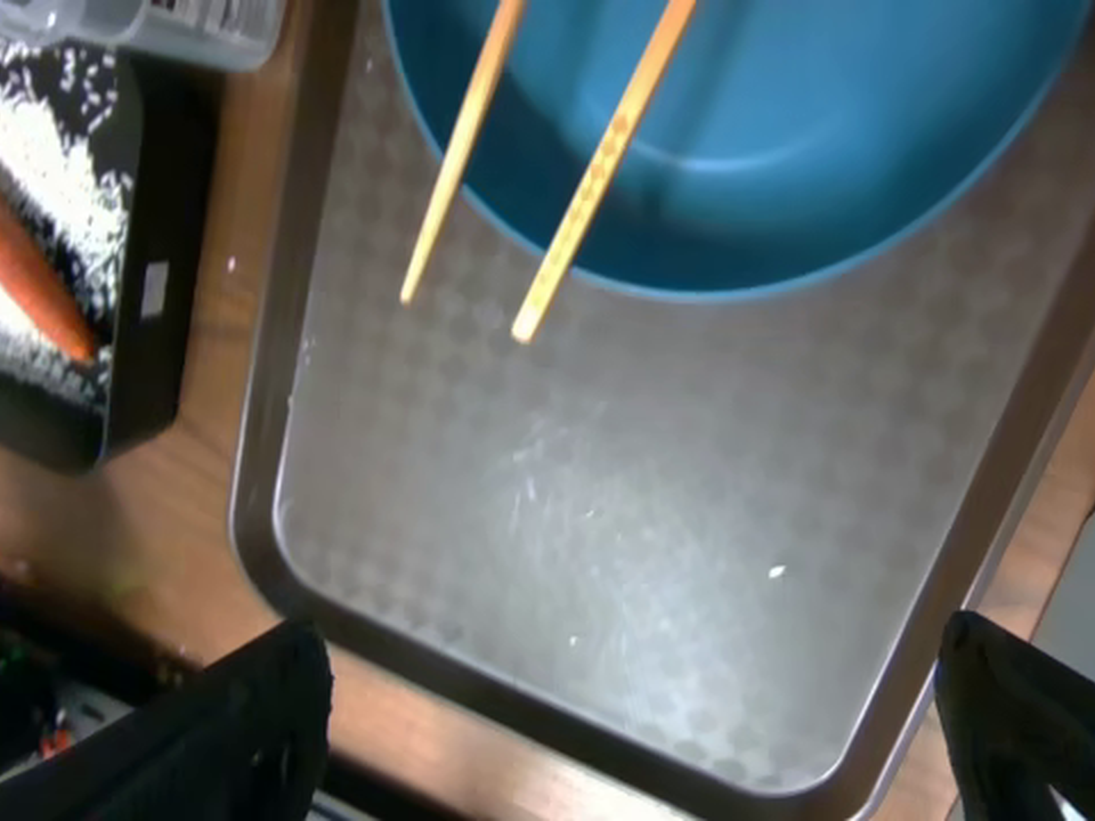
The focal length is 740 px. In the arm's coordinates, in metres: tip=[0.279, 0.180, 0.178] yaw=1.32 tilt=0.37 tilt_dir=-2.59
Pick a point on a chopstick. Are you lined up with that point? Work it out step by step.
Chopstick: pixel (664, 37)
Spot straight below the gripper: (757, 418)
Gap right in the picture ~ -0.023 m
Gap up in the picture ~ 0.116 m
Picture right, in the arm's axes = (cos(yaw), sin(yaw)) = (cos(1.32), sin(1.32)) = (0.248, 0.969)
Picture up, in the arm's axes = (-sin(yaw), cos(yaw)) = (-0.969, 0.248)
Move = gap right * picture right + gap up * picture up = -0.023 * (0.248, 0.969) + 0.116 * (-0.969, 0.248) = (-0.118, 0.006) m
Goal = tip + move = (0.279, 0.180) + (-0.118, 0.006) = (0.161, 0.186) m
Length of the move = sqrt((-0.118)**2 + 0.006**2) = 0.118 m
Lined up (within 0.02 m)? 0.118 >= 0.02, so no
